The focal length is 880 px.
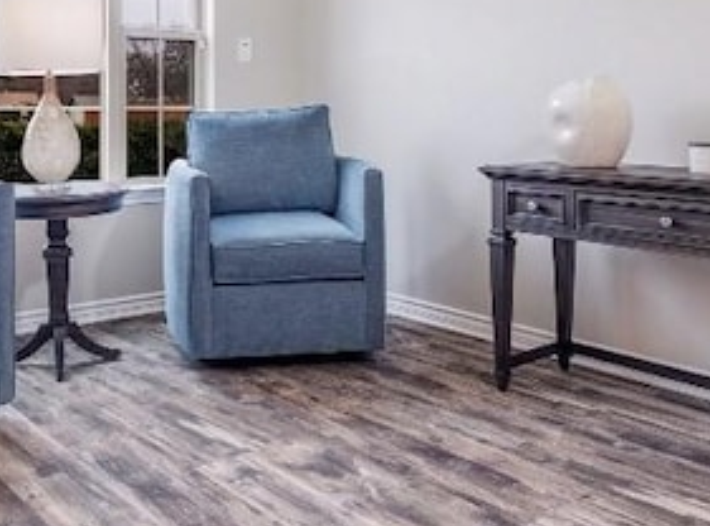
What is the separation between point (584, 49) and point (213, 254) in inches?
59.1

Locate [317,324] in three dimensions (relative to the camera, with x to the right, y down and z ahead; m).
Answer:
(-0.14, 0.21, 3.19)

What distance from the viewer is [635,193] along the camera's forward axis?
2.61 m

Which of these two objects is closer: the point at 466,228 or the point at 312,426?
the point at 312,426

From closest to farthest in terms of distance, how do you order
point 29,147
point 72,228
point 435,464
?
point 435,464
point 29,147
point 72,228

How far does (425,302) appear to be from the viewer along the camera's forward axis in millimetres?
3905

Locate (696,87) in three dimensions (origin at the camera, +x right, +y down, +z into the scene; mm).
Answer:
(1073, -572, 2938)

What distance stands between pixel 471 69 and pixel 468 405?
138 centimetres

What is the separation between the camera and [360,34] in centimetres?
399

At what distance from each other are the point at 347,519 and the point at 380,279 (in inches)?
49.0

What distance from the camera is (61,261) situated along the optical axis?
3049mm

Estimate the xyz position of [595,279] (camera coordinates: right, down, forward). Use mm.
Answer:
(831, 40, 3315)

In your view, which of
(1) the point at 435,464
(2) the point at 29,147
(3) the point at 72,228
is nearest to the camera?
(1) the point at 435,464

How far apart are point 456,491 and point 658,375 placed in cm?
113

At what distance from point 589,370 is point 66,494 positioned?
1.90m

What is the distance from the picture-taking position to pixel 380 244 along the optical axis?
3.22 meters

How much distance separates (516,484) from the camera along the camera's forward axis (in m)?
2.34

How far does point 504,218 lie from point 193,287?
107 centimetres

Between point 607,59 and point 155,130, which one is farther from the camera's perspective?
point 155,130

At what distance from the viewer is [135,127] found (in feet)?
12.5

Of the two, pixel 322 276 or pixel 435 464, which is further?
pixel 322 276

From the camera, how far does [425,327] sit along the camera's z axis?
384 centimetres

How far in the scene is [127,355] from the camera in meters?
3.27
